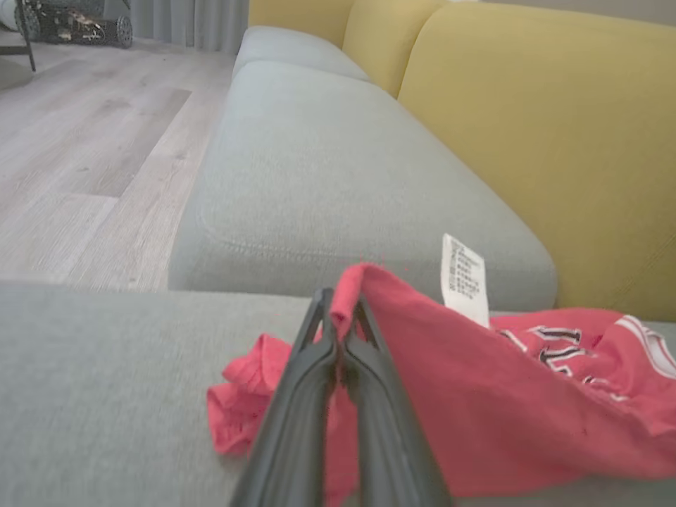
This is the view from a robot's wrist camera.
camera proximity the yellow backrest located at (591, 141) vs the point at (176, 187): the yellow backrest located at (591, 141)
distance from camera to the garment located at (506, 416): 14.1 centimetres
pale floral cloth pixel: pale floral cloth not visible
